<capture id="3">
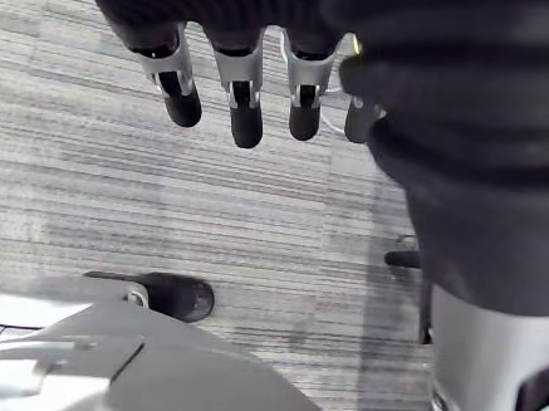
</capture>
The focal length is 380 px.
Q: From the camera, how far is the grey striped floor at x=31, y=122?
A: 55.7 cm
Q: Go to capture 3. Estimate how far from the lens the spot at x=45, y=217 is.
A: 55.9 cm
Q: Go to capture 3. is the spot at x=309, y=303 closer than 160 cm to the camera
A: Yes
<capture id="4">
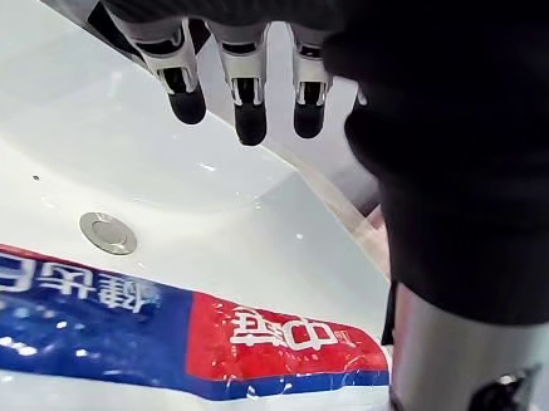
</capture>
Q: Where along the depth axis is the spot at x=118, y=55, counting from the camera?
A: 35.8 cm
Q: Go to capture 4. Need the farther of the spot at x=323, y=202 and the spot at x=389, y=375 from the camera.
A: The spot at x=323, y=202
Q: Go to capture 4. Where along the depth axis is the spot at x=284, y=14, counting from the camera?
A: 7.3 cm
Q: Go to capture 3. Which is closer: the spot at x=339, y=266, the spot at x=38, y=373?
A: The spot at x=38, y=373
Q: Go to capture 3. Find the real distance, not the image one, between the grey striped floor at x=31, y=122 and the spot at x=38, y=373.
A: 55.2 cm
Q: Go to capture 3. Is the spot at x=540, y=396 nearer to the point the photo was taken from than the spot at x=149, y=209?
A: Yes
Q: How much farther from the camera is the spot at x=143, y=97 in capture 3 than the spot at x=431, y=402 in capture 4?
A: 52.2 cm
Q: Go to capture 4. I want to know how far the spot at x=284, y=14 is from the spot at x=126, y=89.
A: 34.3 cm
